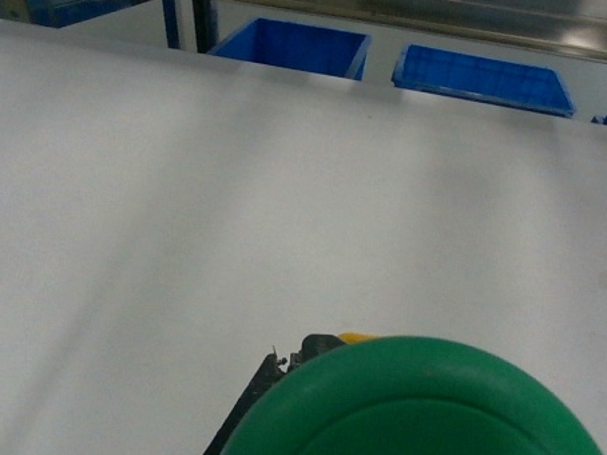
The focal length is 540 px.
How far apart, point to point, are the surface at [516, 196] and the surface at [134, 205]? 340 mm
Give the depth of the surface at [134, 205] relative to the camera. 449 mm
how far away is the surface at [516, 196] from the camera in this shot 491 mm
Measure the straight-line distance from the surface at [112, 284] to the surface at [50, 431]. 113 mm
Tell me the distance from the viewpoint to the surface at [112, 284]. 386 mm
